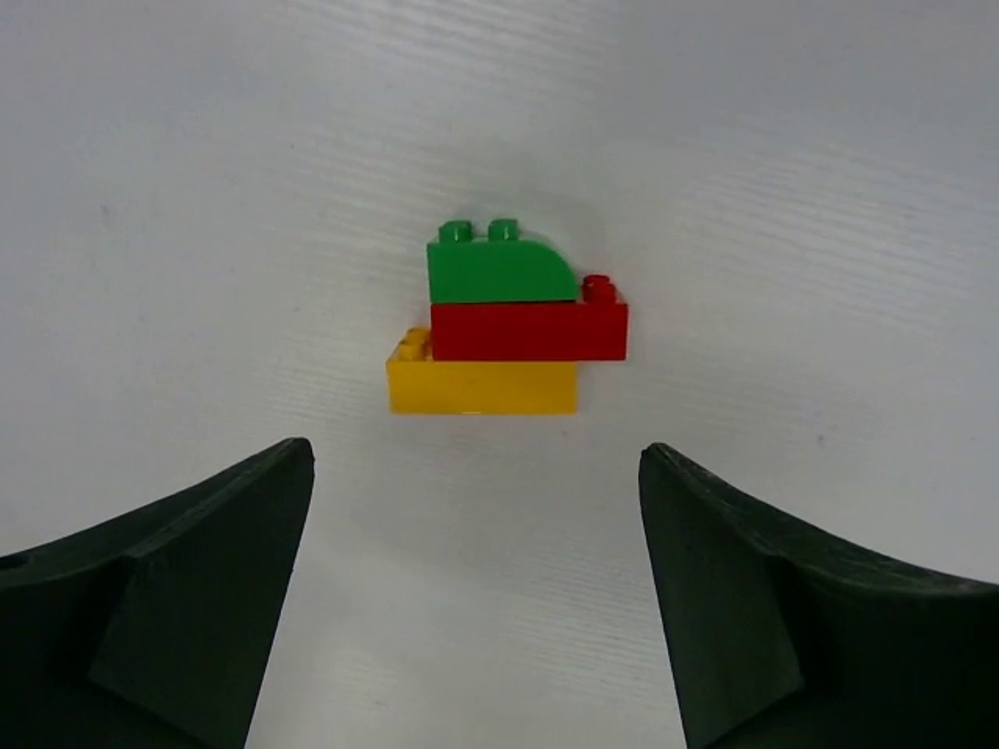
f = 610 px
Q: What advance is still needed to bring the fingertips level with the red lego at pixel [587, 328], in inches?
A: 2.3 in or so.
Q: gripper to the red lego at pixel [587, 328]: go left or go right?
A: Looks like right.
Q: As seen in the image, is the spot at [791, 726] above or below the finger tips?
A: The spot at [791, 726] appears below the finger tips in the image.
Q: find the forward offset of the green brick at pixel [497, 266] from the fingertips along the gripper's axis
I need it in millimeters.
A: I'd say 68 mm.
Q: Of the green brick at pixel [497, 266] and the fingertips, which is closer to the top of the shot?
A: The green brick at pixel [497, 266] is nearer the top of the shot than the fingertips.
